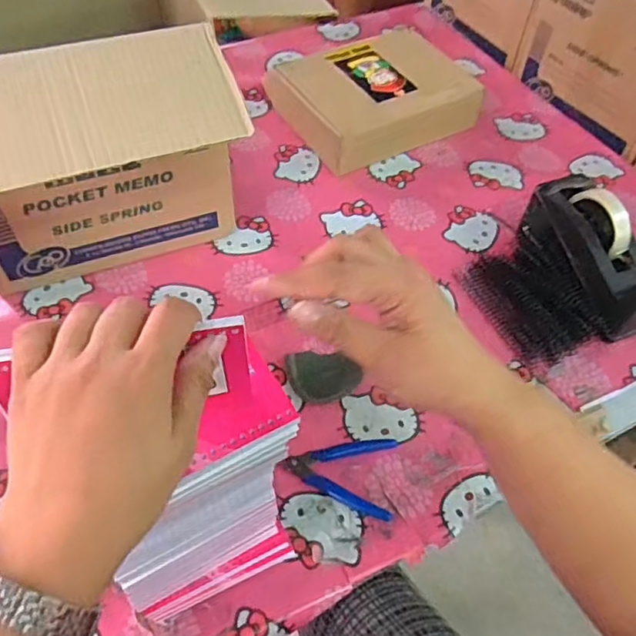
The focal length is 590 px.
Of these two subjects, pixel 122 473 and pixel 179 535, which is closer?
pixel 122 473

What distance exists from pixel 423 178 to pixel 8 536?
2.487 ft

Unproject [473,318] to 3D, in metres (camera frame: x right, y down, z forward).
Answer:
(0.191, 0.000, 0.728)

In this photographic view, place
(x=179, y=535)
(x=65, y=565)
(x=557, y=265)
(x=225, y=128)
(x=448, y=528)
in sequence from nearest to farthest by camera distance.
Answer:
(x=65, y=565) → (x=179, y=535) → (x=225, y=128) → (x=448, y=528) → (x=557, y=265)

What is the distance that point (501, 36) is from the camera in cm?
104.1

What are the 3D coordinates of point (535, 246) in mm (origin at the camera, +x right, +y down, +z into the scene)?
(277, -91, 758)

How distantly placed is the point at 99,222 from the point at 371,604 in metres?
0.513

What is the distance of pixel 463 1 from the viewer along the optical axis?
3.545ft

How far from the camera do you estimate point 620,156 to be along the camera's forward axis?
0.920 m

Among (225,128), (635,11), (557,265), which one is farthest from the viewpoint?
(635,11)

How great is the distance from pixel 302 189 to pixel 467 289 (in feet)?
0.919

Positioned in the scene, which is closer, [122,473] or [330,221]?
[122,473]

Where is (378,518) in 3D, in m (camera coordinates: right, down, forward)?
(0.059, 0.195, 0.578)

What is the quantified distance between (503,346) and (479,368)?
16.16 inches

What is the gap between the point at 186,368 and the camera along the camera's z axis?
0.294m

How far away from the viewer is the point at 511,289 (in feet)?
2.426

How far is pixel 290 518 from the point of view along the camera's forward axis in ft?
1.894

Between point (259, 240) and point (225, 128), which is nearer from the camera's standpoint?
point (225, 128)

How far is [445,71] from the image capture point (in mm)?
922

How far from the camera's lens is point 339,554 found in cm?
55.6

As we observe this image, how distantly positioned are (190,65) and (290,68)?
39.2 cm

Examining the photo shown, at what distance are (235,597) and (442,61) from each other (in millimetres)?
813

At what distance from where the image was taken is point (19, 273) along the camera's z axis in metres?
0.698
